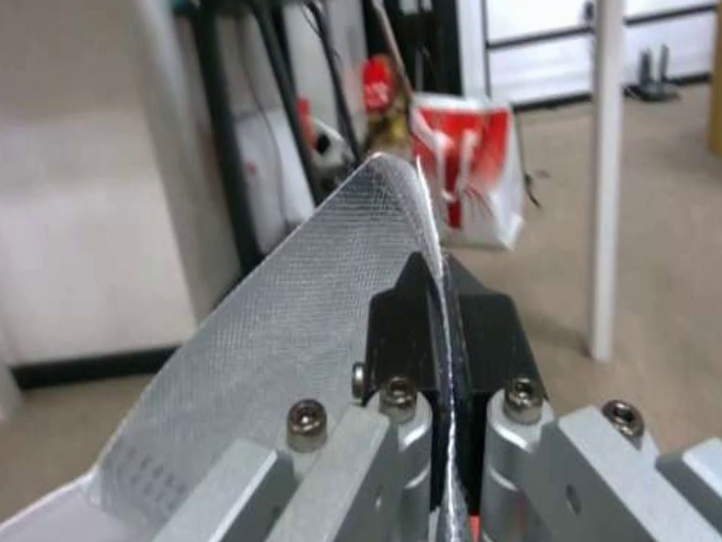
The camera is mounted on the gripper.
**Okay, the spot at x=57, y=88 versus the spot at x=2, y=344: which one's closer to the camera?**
The spot at x=57, y=88 is the nearer one.

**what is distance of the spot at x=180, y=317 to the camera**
I'd estimate 1054 millimeters.

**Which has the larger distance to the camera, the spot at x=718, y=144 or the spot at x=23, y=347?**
The spot at x=718, y=144, it's more distant.

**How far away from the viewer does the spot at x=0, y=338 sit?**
That's 1111 millimeters.

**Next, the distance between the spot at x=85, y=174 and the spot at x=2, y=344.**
Close to 401 millimeters.

